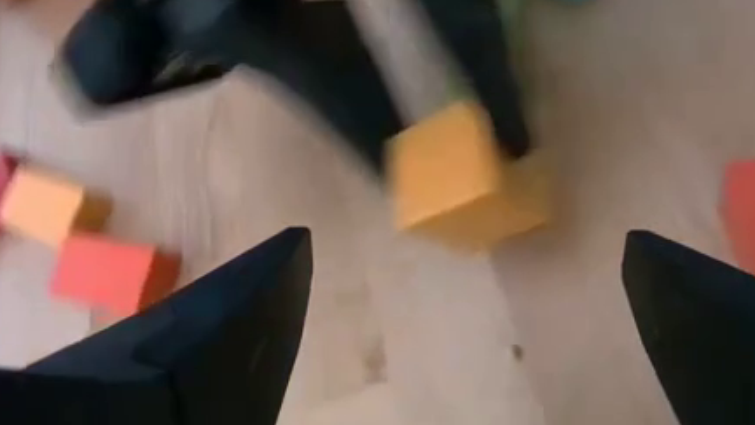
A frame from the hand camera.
In terms of horizontal position, is the orange block at (116, 275) to the right of the gripper? Return a boolean.
false
Is the Euclidean distance from the gripper fingertips to the orange-tan block at (471, 198) greater than 2 centimeters? Return a boolean.
true
Hey, if I nudge the gripper 4 centimeters forward, are the fingertips going to end up past the orange block at (116, 275)? Return a boolean.
false
Which direction on screen, down or up, brings the orange block at (116, 275) to the orange-tan block at (471, 198)?
up
